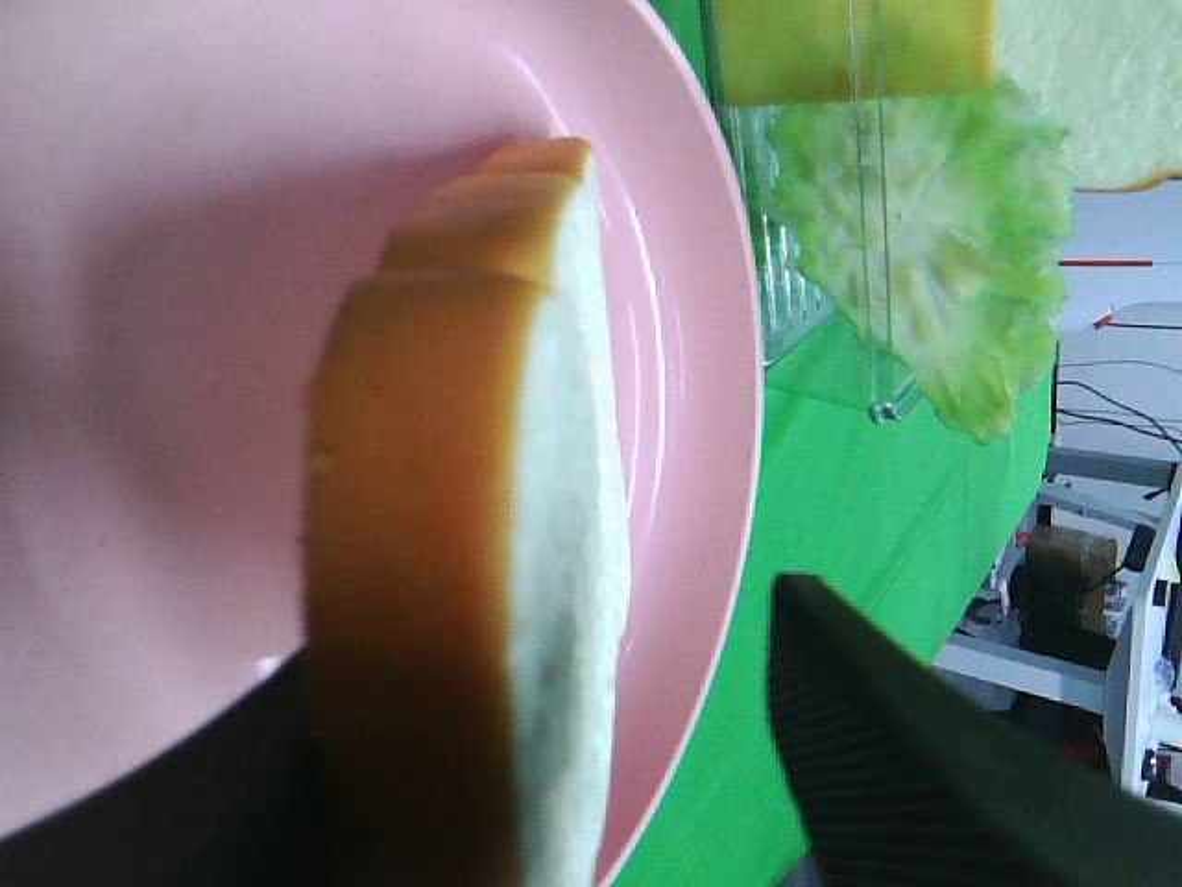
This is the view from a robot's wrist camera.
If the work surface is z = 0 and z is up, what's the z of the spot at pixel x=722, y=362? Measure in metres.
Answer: 0.021
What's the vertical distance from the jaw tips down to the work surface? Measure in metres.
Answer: 0.068
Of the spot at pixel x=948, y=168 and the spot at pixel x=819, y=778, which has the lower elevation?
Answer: spot at pixel x=948, y=168
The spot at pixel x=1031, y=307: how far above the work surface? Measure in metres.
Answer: 0.089
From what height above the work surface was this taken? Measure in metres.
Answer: 0.136
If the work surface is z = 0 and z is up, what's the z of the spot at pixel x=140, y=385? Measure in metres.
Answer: 0.000
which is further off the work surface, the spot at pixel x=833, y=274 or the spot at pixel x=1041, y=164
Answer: spot at pixel x=1041, y=164
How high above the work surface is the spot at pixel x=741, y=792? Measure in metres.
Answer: 0.000
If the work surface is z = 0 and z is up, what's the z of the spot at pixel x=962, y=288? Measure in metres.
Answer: 0.071
